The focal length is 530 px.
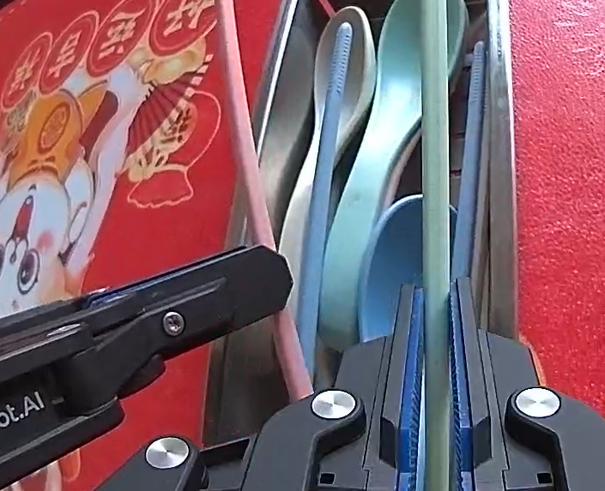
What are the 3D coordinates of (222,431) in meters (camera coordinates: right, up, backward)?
(-0.028, -0.059, -0.162)

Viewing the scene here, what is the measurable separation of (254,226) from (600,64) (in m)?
0.145

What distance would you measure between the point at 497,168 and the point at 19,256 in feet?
1.034

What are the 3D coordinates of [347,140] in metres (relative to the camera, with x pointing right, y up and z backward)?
(0.016, 0.039, -0.192)

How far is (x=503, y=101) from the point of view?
0.482 ft

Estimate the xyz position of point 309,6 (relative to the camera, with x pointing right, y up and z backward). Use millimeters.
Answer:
(0, 103, -216)

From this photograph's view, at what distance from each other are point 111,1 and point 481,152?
1.175 ft

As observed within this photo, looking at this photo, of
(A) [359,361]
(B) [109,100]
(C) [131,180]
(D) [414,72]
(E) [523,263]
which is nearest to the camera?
(A) [359,361]

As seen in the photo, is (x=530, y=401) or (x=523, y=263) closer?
(x=530, y=401)

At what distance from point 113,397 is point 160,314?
0.104ft

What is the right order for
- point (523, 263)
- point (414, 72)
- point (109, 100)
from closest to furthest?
point (523, 263) < point (414, 72) < point (109, 100)

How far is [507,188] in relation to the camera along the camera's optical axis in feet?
0.453

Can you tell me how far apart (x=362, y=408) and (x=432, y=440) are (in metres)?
0.051

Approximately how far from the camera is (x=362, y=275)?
0.554 ft

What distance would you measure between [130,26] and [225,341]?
0.934 ft

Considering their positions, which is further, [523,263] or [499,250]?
[523,263]

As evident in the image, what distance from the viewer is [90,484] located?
23.7 cm

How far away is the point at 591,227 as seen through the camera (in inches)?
6.30

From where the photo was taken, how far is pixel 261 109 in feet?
0.642

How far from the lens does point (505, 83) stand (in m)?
0.148

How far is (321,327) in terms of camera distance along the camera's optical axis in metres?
0.174

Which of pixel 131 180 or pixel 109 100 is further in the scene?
pixel 109 100

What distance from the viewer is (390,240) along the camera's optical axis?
16.7 centimetres
